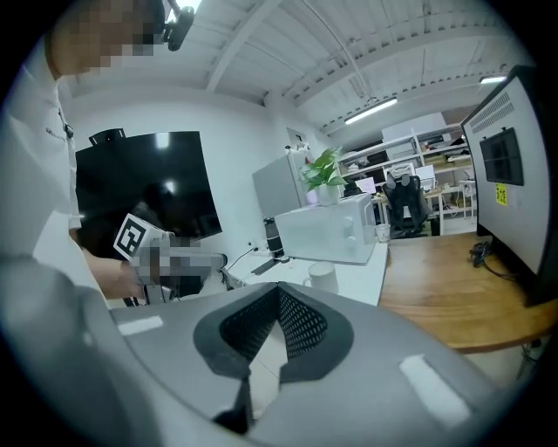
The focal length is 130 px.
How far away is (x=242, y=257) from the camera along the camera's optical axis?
964mm

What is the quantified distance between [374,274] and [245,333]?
1.571 ft

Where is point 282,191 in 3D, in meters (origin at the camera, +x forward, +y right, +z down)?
(1.189, 0.021, -0.266)

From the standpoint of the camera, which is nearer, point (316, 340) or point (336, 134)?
point (316, 340)

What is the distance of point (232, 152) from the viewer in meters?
1.274

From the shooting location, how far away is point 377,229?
562 millimetres

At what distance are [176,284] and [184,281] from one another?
0.056ft

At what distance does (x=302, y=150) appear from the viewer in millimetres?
1796

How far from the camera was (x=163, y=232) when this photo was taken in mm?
201

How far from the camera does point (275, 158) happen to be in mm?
1694

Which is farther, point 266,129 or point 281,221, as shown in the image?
point 266,129

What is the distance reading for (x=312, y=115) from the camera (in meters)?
2.427

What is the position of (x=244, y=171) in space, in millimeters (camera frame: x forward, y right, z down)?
(1358, -382, -534)

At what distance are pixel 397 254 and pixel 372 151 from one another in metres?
3.238

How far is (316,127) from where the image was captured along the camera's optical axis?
2.832 meters

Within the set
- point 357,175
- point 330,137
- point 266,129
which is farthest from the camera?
point 330,137

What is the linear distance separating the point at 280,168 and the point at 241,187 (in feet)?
1.516

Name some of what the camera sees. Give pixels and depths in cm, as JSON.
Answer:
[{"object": "cup", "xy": [323, 276], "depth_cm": 34.5}]
